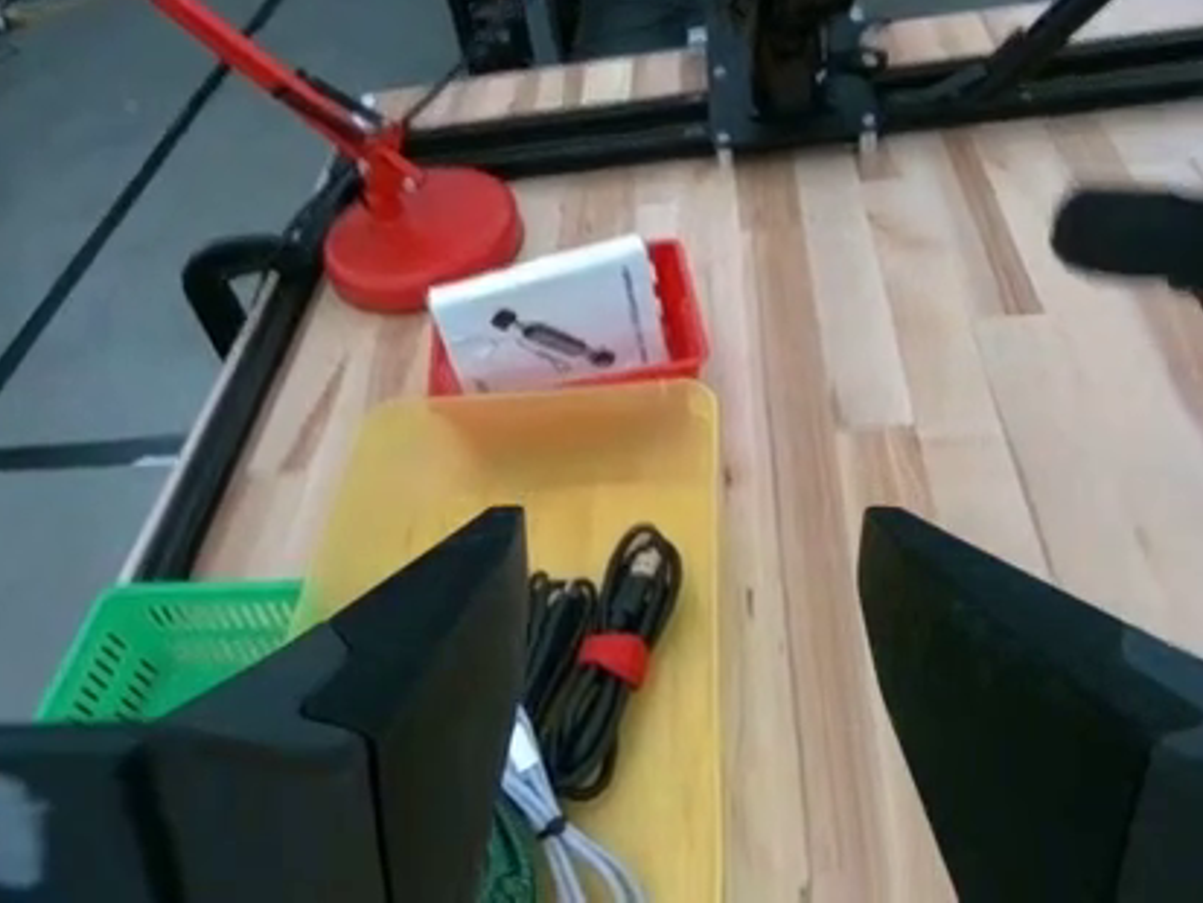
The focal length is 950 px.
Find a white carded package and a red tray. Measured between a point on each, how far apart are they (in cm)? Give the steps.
White carded package: pixel (546, 321), depth ≈ 51.0 cm
Red tray: pixel (683, 324), depth ≈ 54.6 cm
Difference in the image plane ≈ 7.6 cm
Depth difference = 54.6 - 51.0 = 3.6 cm
Total distance = √(difference in the image plane² + depth difference²) = √(7.6² + 3.6²) = 8.4 cm
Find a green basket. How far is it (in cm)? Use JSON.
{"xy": [173, 636], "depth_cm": 46.4}
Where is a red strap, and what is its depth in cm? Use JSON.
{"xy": [613, 651], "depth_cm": 41.5}
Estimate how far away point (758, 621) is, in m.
0.446
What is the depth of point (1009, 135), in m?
0.699
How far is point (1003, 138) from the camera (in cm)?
69.7
